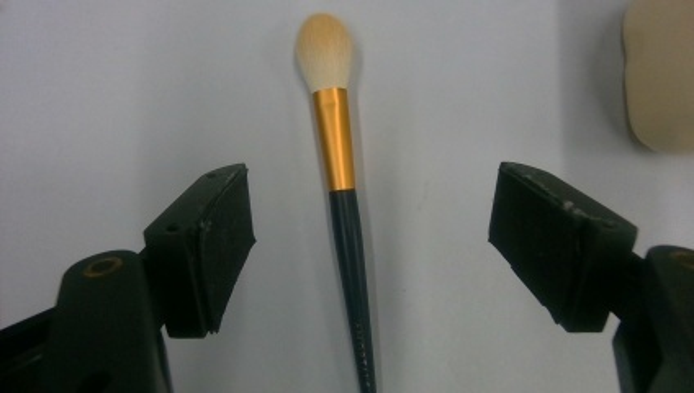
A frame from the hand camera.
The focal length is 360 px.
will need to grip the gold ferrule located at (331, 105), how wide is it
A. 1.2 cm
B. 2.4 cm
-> A. 1.2 cm
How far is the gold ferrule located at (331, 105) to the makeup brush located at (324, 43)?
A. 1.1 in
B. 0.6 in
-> A. 1.1 in
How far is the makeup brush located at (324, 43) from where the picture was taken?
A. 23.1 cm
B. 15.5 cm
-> B. 15.5 cm
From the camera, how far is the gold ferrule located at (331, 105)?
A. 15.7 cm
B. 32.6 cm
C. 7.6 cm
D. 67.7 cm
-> A. 15.7 cm
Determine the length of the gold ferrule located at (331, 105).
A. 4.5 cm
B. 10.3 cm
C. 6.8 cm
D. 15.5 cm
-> A. 4.5 cm
